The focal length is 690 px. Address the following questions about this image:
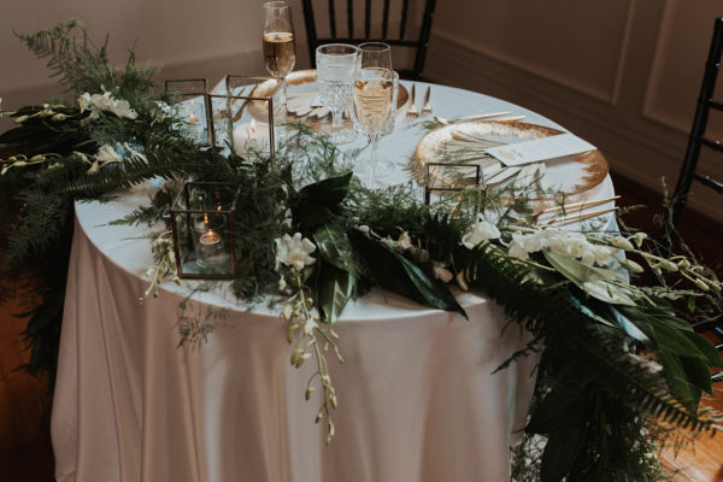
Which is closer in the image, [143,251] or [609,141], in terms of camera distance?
[143,251]

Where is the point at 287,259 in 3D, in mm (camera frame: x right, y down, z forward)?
(-109, 27, 1011)

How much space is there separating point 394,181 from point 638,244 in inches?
19.1

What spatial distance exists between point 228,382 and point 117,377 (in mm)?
316

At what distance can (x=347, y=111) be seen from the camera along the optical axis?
1.59m

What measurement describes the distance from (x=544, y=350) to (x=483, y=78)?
2992mm

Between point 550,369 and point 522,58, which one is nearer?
point 550,369

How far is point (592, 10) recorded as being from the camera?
3.04 m

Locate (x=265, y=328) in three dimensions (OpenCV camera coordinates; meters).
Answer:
(-0.14, 0.13, 1.01)

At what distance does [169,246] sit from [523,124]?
885 millimetres

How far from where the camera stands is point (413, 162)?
1438 millimetres

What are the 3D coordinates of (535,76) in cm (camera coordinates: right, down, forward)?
(87, -82, 343)

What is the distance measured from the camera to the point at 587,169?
54.2 inches

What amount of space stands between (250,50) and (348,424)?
10.1 ft

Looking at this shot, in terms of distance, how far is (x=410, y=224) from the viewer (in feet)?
3.60

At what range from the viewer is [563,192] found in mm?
1280

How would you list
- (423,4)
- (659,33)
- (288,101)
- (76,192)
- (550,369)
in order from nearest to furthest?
(550,369)
(76,192)
(288,101)
(659,33)
(423,4)

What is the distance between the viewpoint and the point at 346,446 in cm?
111

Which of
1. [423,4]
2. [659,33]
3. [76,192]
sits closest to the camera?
[76,192]

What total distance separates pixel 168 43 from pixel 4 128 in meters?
0.90

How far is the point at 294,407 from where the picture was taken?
3.49 feet

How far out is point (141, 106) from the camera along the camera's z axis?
145cm

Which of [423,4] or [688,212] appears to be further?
[423,4]
